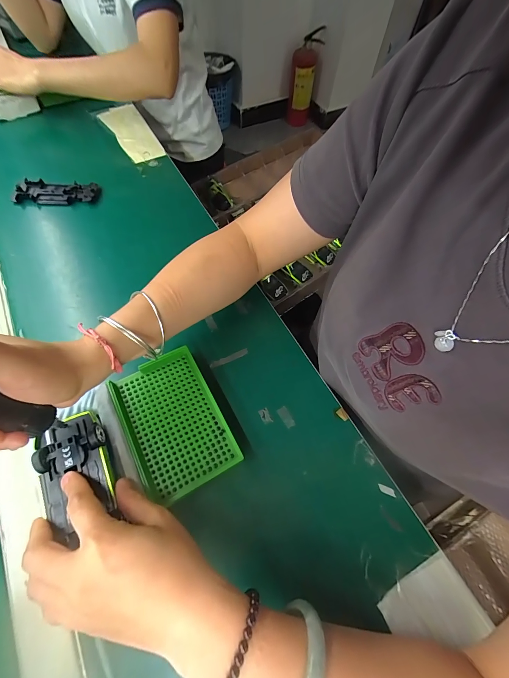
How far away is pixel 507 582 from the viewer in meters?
0.431

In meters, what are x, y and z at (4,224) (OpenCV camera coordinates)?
(-0.376, -0.172, 0.431)

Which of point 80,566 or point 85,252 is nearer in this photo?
point 80,566

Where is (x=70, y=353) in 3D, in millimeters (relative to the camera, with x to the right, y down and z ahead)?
(-132, 10, 205)

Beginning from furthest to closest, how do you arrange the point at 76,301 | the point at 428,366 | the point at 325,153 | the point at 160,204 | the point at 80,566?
the point at 160,204 → the point at 76,301 → the point at 325,153 → the point at 428,366 → the point at 80,566

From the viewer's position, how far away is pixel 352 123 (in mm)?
217

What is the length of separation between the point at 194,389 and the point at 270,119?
71.56 inches

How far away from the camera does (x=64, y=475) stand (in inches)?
9.16

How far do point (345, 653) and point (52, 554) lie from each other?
0.209 metres

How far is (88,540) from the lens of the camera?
18.0 centimetres

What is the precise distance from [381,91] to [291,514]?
35.4 centimetres

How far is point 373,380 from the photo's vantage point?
236mm

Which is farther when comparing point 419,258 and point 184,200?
point 184,200

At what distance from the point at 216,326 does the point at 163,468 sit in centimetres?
17.2

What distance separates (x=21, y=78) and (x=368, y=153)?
64.6cm

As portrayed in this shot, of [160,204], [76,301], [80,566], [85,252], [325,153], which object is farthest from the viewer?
[160,204]

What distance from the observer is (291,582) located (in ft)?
0.816

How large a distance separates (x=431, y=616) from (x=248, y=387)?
0.825 ft

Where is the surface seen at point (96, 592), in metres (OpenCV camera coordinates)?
(-0.095, 0.152, 0.172)

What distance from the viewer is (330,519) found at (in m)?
0.276

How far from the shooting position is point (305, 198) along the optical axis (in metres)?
0.257

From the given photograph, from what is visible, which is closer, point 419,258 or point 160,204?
point 419,258

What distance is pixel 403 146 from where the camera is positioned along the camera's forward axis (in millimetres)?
197
